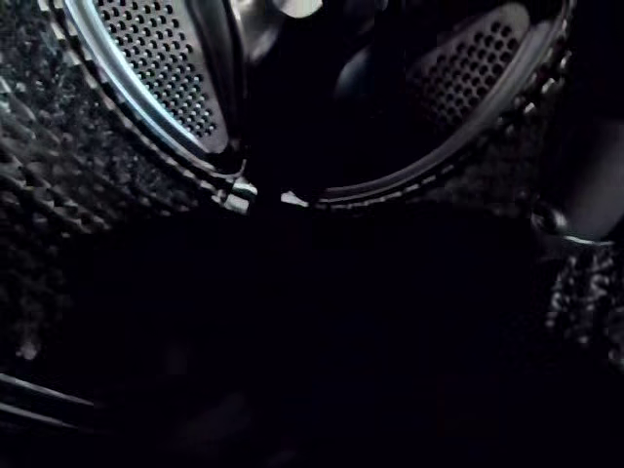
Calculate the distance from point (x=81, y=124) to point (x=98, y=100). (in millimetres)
37
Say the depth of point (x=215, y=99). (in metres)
0.109
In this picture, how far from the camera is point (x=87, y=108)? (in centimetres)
34.8
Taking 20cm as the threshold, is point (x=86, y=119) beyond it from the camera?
Yes.
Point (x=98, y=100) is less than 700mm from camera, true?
Yes.
